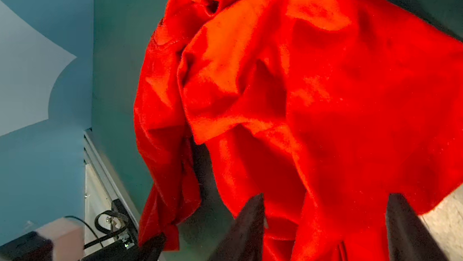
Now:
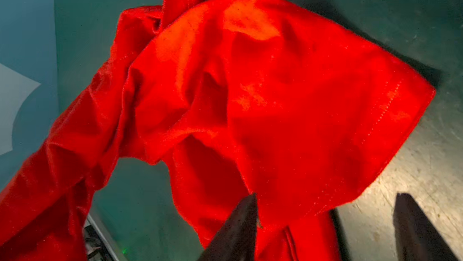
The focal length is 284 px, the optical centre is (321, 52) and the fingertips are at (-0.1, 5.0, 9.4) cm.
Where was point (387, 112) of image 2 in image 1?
out of view
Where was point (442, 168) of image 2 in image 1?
out of view
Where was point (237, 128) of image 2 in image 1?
[296, 122]
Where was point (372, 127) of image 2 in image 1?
[455, 136]
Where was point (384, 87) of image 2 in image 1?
out of view
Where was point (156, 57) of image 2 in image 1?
[208, 40]
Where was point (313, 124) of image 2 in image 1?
[384, 126]
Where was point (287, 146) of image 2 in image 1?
[353, 147]
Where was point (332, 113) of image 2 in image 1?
[407, 116]
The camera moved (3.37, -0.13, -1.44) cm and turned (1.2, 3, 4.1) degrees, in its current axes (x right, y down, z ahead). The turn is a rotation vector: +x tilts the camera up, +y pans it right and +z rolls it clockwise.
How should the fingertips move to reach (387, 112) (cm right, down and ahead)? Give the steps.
Match in image 1: out of view, so can't triangulate
Depth ~ 15.5 cm
Right of the camera ~ 3.6 cm
Down from the camera ~ 3.1 cm
Offset = (right, down, depth) - fingertips = (3.6, 3.1, 15.5) - (-0.1, 5.0, 9.4) = (3.7, -1.9, 6.1) cm
Would closing now pinch that exact spot? no
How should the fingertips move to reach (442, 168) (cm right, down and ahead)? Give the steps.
Match in image 1: out of view, so can't triangulate
Depth ~ 14.7 cm
Right of the camera ~ 6.3 cm
Down from the camera ~ 5.6 cm
Offset = (right, down, depth) - fingertips = (6.3, 5.6, 14.7) - (-0.1, 5.0, 9.4) = (6.4, 0.6, 5.3) cm
Would closing now pinch that exact spot? no
